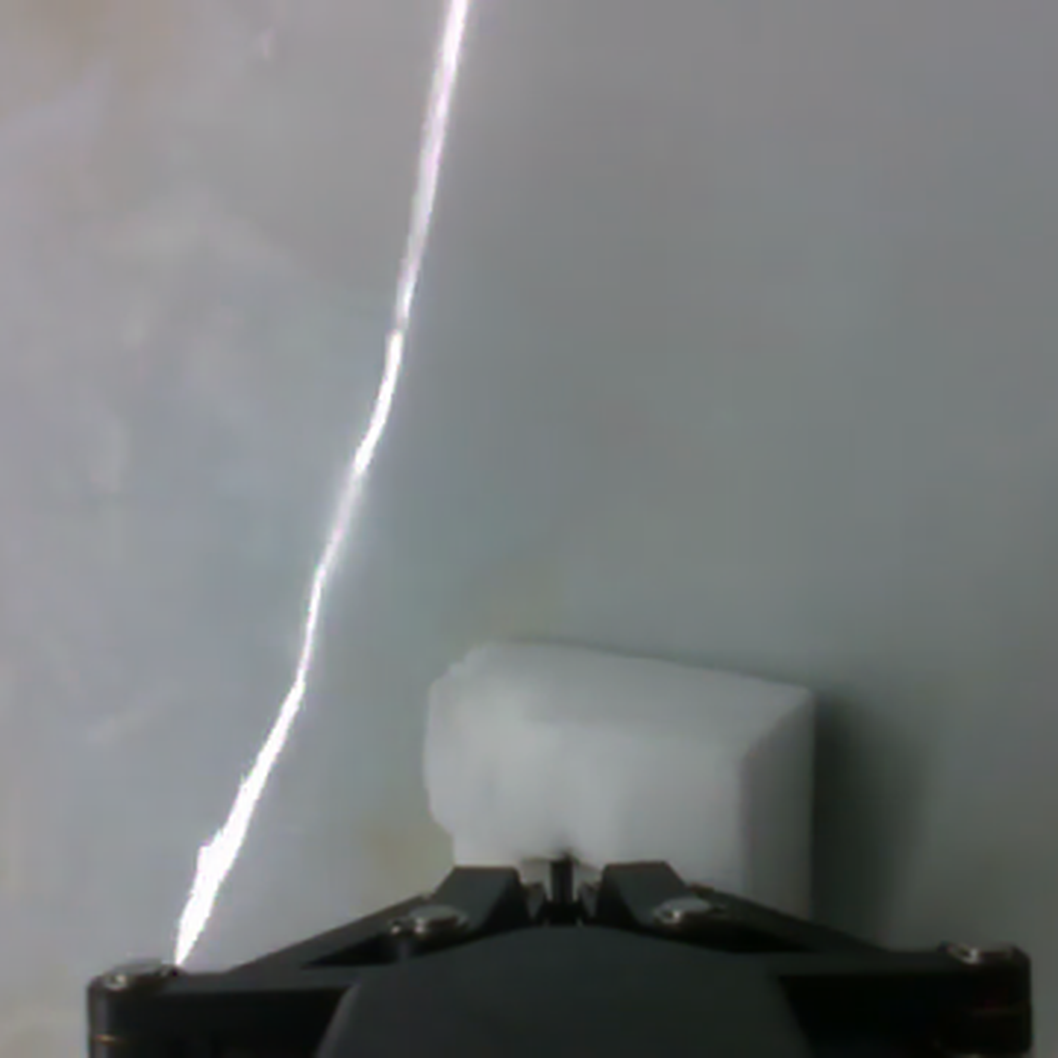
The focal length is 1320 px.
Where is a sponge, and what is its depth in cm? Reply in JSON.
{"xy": [609, 759], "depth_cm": 22.8}
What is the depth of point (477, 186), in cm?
24.8
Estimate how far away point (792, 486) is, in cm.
23.5
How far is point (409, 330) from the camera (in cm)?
25.9
